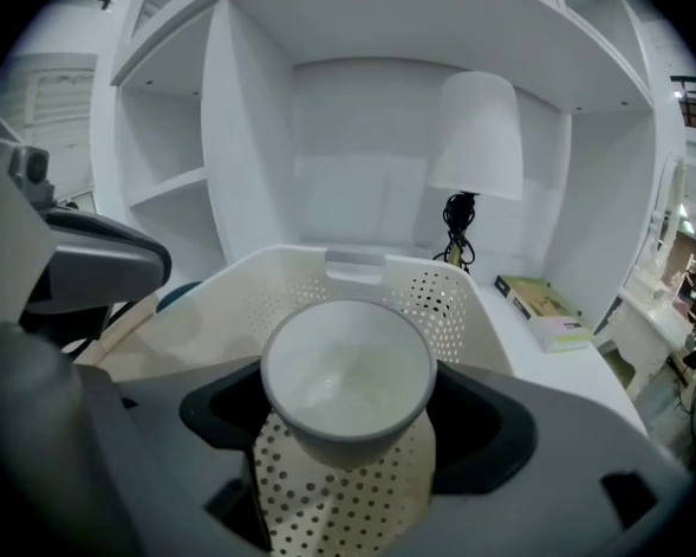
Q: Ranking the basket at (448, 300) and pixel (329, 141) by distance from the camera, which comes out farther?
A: pixel (329, 141)
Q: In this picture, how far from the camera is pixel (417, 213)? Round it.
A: 0.38 meters
